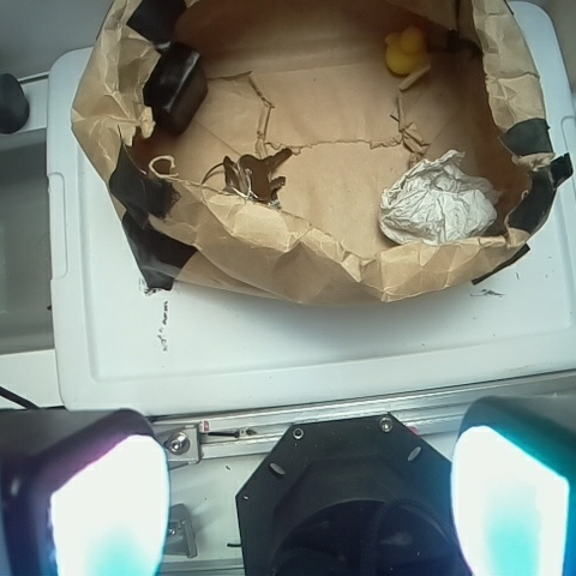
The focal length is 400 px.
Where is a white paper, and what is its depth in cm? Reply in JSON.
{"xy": [437, 202], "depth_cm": 25.0}
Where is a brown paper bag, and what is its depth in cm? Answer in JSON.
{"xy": [280, 246], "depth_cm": 18.3}
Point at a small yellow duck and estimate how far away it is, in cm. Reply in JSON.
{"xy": [407, 51], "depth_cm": 28.3}
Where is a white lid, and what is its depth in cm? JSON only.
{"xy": [327, 348], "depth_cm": 29.0}
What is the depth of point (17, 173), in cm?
31.7
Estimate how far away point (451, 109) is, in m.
0.294
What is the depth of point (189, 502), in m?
0.284
